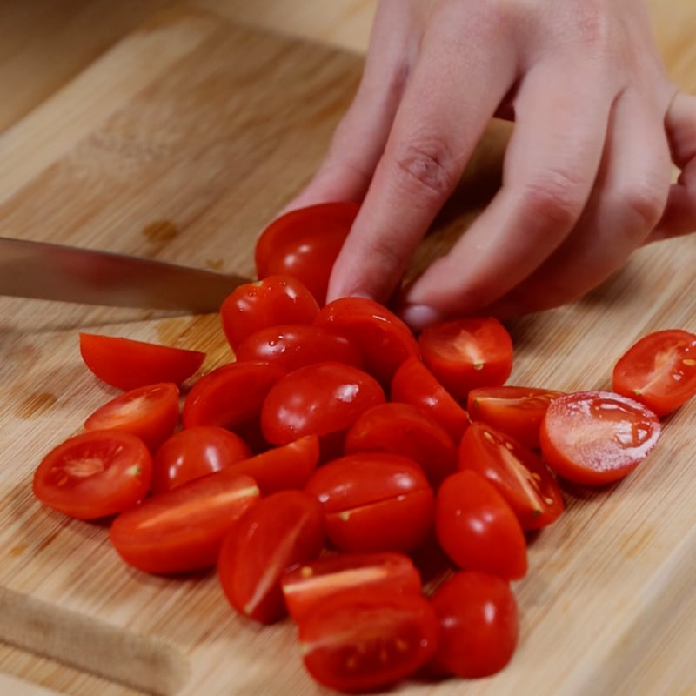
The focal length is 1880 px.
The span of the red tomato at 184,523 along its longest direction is 1.3 inches.
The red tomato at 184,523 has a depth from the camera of 16.3 inches.
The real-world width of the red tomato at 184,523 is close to 0.7 inches.
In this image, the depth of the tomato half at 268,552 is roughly 15.9 inches.
